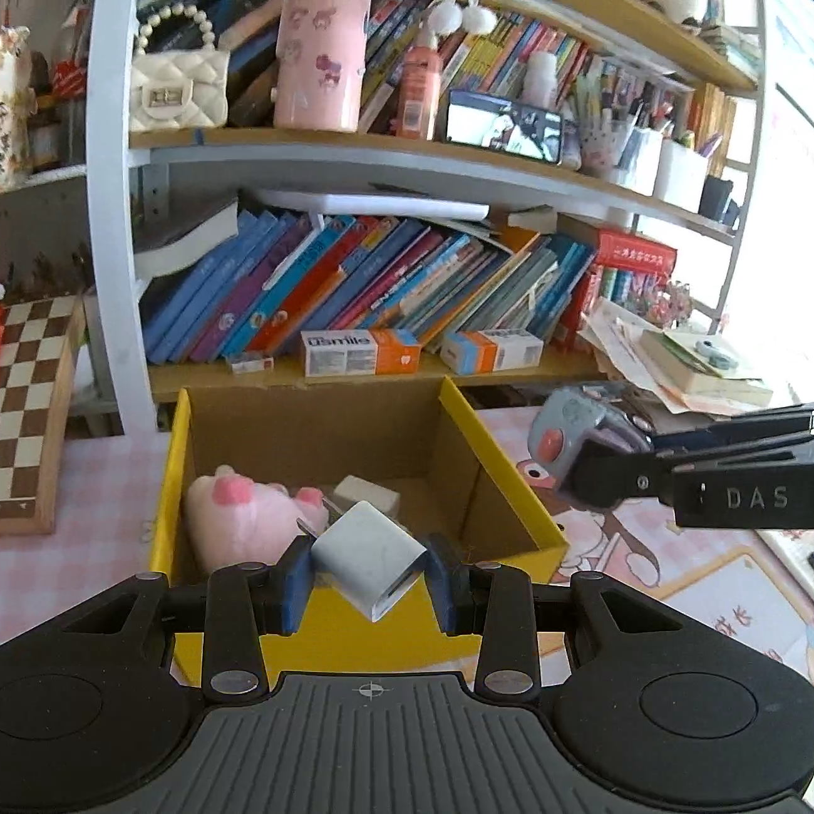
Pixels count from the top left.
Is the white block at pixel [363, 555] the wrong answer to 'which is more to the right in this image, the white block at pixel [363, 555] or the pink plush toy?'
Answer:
No
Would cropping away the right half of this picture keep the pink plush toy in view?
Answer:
Yes
